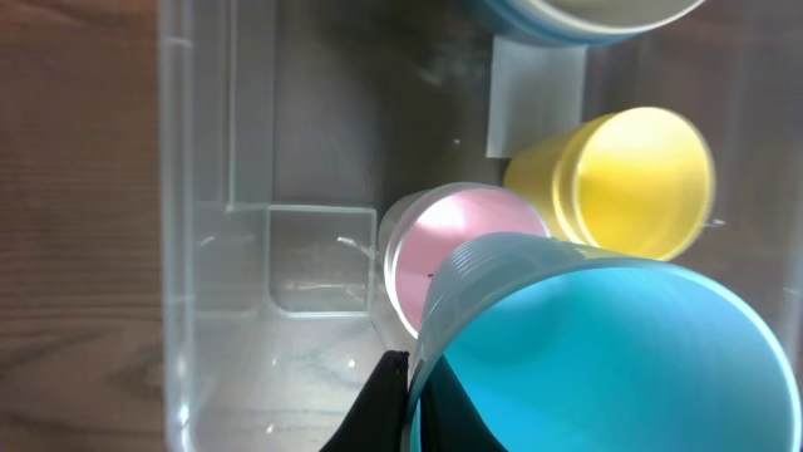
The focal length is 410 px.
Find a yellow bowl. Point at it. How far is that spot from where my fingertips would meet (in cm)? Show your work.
Where the fingertips would meet: pixel (400, 371), depth: about 9.5 cm
Yellow bowl: pixel (615, 181), depth: about 25.3 cm
Forward = object depth - fingertip depth = 25.3 - 9.5 = 15.8 cm
Right of the fingertips: about 13.2 cm
Down from the fingertips: about -6.2 cm
Total distance = sqrt(forward^2 + right^2 + down^2) = sqrt(15.8^2 + 13.2^2 + (-6.2)^2) = 21.5 cm
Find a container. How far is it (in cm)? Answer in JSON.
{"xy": [611, 355], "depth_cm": 12.9}
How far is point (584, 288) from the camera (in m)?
0.14
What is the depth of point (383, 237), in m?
0.27
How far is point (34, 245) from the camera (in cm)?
23.7
